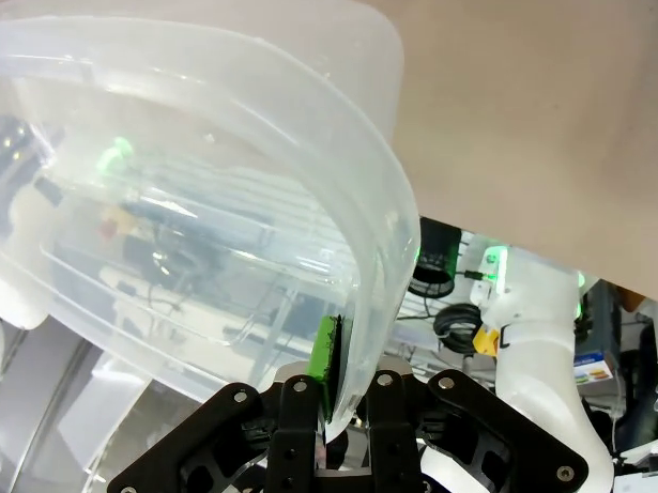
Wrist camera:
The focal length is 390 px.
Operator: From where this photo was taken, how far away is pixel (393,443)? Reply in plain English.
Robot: The distance from the camera to pixel (393,443) comes out to 8.3 centimetres.
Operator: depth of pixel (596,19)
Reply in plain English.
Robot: The estimated depth of pixel (596,19) from the camera is 18.6 centimetres.
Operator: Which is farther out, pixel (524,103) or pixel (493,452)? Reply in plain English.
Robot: For pixel (524,103) versus pixel (493,452), the deeper object is pixel (524,103).
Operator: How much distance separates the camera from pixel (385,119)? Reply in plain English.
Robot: The depth of pixel (385,119) is 31.4 centimetres.
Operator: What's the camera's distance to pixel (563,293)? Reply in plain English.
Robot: Pixel (563,293) has a depth from the camera of 47.1 centimetres.
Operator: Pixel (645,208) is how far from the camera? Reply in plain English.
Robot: The z-distance from the camera to pixel (645,208) is 27.8 centimetres.
